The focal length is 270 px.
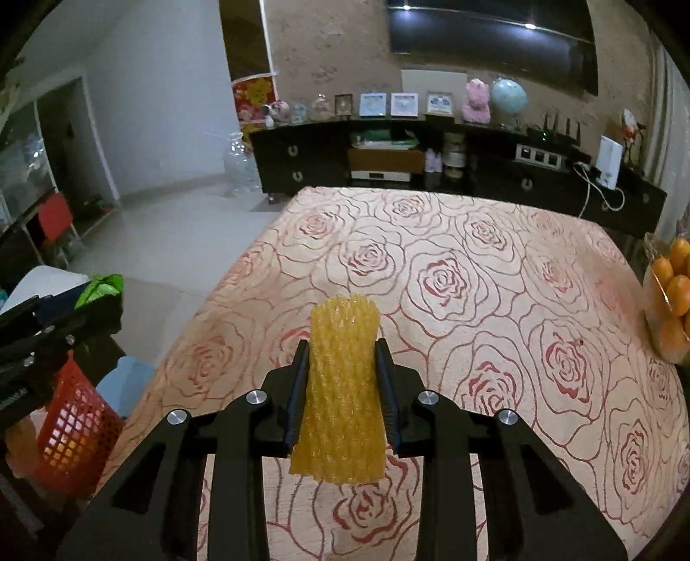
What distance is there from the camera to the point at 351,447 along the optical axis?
0.090m

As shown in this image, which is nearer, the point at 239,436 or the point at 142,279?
the point at 239,436

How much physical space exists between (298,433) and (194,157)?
2.470m

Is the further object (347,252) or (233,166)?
(233,166)

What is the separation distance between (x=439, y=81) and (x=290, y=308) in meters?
1.514

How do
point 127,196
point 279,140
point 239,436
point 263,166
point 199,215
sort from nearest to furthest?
point 239,436, point 279,140, point 263,166, point 199,215, point 127,196

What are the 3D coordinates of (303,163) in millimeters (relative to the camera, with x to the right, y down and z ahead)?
(-192, -608, 1227)

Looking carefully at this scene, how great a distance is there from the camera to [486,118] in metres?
0.875

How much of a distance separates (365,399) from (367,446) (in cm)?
2.0

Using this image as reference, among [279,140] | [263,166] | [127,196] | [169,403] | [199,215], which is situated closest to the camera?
[169,403]

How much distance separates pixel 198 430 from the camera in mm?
64

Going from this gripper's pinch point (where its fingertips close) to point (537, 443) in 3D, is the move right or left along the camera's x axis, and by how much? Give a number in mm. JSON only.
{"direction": "right", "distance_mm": 53}

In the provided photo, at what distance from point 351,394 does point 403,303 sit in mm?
183

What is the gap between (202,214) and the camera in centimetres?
153.7

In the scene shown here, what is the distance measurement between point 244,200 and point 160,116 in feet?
4.593

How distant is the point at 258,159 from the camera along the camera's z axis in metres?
1.258

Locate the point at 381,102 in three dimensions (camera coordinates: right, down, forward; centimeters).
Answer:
(17.7, -83.1, 100.3)

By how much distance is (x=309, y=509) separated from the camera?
132mm

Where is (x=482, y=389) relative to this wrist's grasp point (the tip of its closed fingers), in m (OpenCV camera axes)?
(0.114, 0.050, 0.056)

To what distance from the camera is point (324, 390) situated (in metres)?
0.099

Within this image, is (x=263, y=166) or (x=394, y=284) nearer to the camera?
(x=394, y=284)

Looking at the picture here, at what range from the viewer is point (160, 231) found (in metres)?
1.488

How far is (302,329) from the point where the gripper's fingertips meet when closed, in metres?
0.131

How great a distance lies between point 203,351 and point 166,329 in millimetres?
777

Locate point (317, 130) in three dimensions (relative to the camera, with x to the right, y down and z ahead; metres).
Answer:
(-0.116, -0.724, 1.102)

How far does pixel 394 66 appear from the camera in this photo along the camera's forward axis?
3.608 feet

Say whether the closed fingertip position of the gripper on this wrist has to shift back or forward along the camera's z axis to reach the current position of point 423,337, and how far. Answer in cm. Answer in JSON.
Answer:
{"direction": "forward", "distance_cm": 10.4}
